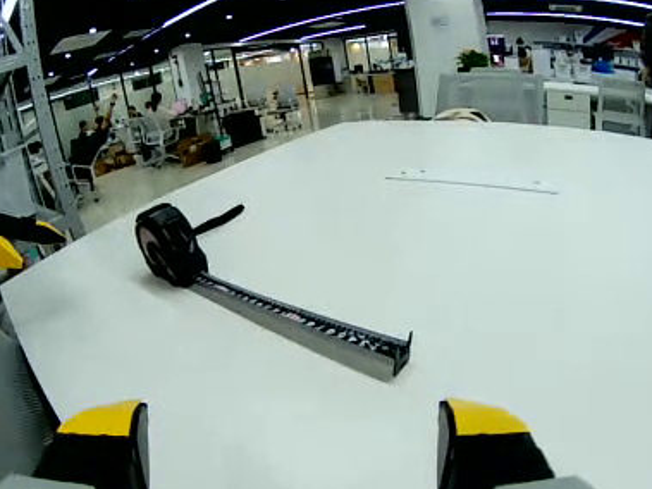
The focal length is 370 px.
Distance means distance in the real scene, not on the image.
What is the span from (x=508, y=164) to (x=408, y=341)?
19.80 inches

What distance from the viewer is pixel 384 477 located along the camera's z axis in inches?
6.52

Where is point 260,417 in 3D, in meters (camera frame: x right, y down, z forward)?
(-0.040, 0.112, 0.214)

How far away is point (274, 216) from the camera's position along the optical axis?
1.744 feet

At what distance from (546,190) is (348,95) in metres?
5.505

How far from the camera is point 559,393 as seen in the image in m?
0.186

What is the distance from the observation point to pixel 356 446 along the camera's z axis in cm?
18.7

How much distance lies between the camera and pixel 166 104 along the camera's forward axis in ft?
17.324

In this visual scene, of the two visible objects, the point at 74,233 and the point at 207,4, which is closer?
the point at 74,233

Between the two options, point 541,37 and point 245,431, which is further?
point 541,37

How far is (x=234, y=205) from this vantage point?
60.6 cm

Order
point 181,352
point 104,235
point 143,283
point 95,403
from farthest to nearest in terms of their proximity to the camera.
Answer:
point 104,235
point 143,283
point 181,352
point 95,403

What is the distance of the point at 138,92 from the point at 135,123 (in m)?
0.628

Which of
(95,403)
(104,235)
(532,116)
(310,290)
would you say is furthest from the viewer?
(532,116)

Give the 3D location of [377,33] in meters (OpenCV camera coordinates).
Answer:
(0.926, -3.493, 5.326)

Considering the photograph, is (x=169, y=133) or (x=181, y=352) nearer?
(x=181, y=352)

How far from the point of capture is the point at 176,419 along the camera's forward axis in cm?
21.4

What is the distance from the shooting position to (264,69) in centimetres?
524.2

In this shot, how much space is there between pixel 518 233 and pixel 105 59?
6461 millimetres

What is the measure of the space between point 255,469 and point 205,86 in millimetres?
6082

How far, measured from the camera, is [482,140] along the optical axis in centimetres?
78.8

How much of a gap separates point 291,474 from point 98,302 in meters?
0.321

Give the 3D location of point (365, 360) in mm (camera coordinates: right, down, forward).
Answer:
(29, 82, 249)
